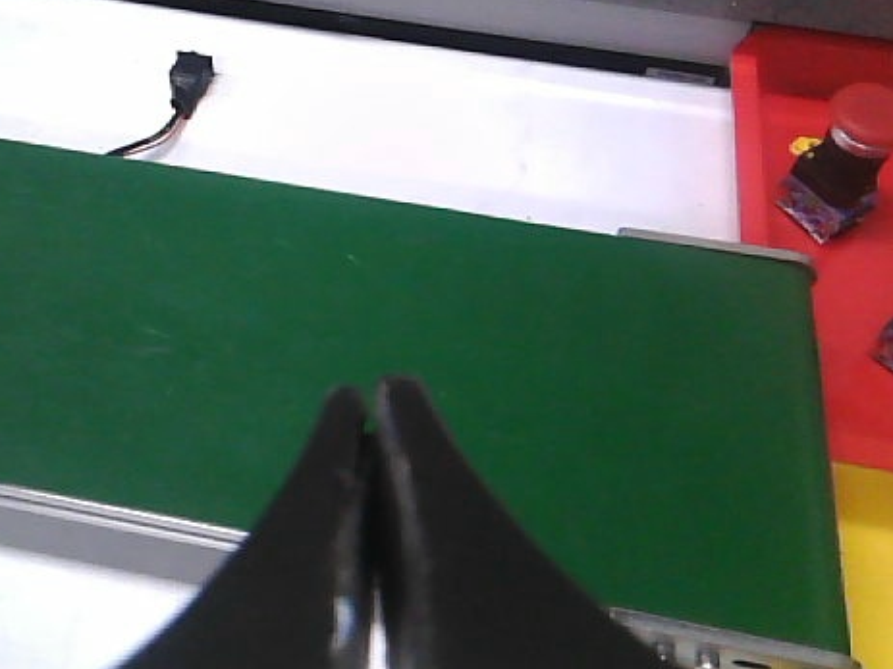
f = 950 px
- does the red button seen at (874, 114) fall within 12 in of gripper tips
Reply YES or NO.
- NO.
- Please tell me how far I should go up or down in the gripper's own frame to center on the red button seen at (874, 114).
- Down by 1.6 in.
